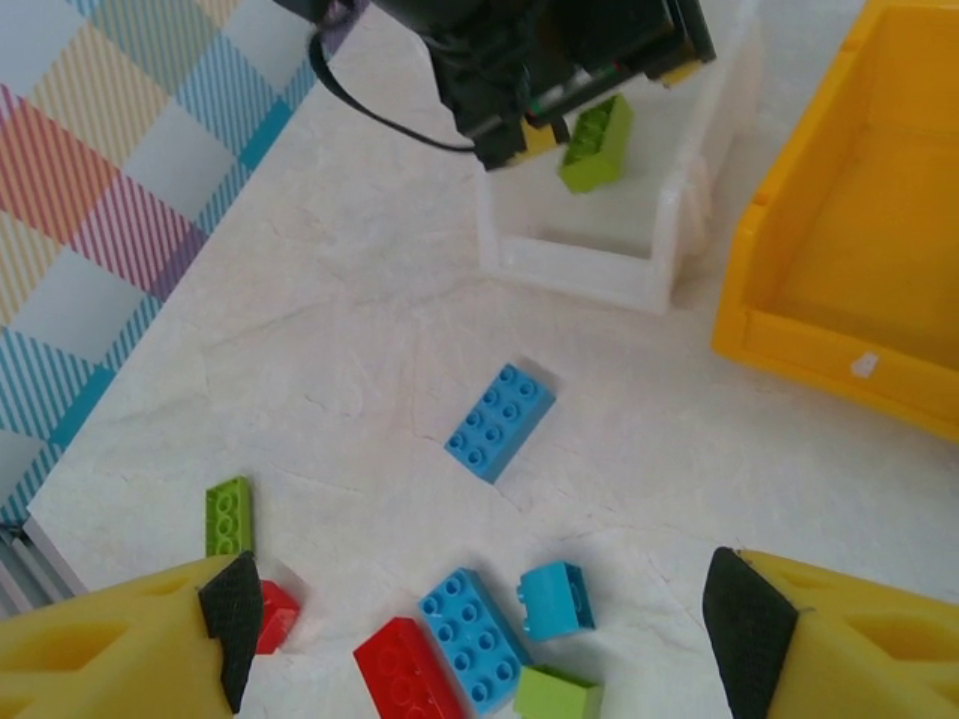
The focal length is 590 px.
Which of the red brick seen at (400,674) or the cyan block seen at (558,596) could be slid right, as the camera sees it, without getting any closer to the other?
the cyan block
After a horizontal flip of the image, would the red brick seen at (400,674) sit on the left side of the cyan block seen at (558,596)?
no
